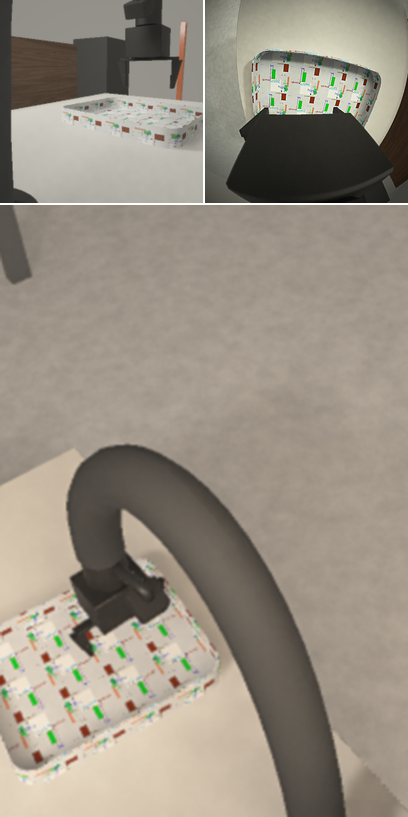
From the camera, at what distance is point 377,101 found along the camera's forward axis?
0.240 metres

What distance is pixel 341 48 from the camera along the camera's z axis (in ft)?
0.586

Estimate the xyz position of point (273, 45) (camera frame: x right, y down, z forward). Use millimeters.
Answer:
(-62, -110, 164)

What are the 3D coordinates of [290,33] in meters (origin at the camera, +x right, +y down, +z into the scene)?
(-0.028, -0.130, 0.158)

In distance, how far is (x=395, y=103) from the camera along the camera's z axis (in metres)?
0.253

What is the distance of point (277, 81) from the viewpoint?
0.629ft

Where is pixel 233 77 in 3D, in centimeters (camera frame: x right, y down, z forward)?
(-87.7, -29.7, 95.9)

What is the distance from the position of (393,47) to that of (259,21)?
0.346 metres

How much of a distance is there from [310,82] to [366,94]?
0.149 m

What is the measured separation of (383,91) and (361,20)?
0.198 meters

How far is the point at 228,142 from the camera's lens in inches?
54.90

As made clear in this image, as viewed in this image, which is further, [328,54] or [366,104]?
[366,104]

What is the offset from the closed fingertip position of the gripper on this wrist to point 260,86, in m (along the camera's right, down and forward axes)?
(-0.090, -0.043, 0.060)

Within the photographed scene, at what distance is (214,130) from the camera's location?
125.8cm

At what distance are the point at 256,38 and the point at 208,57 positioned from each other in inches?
57.25

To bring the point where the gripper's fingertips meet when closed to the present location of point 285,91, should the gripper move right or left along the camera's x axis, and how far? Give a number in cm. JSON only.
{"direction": "left", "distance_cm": 3.8}

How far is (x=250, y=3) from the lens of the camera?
0.113 meters

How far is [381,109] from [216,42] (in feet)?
5.366

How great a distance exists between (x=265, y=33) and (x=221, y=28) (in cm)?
133.3

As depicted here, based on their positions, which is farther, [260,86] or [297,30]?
[260,86]

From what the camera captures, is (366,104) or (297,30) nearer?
(297,30)

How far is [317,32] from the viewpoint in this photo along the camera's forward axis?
162 mm

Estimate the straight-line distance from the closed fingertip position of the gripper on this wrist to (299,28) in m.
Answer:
0.155

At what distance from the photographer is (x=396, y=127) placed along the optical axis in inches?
15.54
